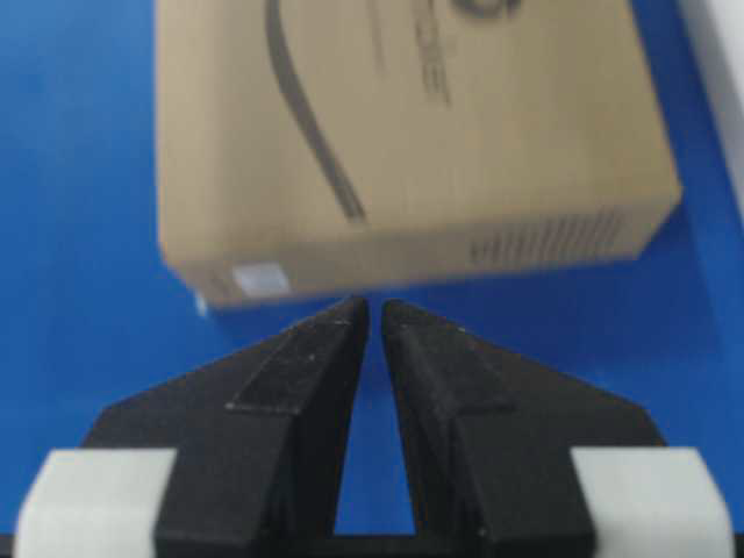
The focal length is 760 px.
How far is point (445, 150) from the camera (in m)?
0.301
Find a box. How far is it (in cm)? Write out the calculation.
Pixel: (407, 140)
Edges: (157, 153), (671, 153)
Apparent size = 671 − 157 = 514 px
Actual size ≈ 20.5 cm
Distance = focal length × actual size / apparent size = 760 × 20.5 / 514 = 30.3 cm
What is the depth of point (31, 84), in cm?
40.3
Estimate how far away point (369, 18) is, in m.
0.321
